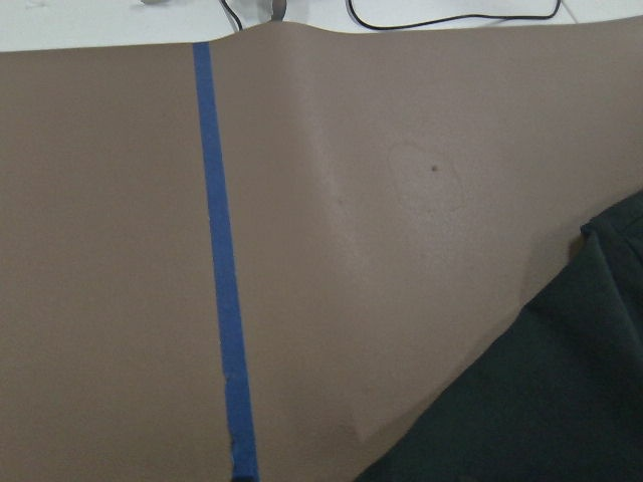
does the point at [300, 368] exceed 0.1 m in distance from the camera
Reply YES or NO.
YES

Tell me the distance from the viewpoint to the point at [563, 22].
approximately 0.520 m

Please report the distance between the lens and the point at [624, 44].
approximately 0.334 m

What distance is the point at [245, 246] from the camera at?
approximately 0.228 m

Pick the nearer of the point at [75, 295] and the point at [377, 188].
the point at [75, 295]

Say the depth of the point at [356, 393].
approximately 0.200 m

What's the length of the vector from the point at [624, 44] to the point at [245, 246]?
approximately 0.311 m

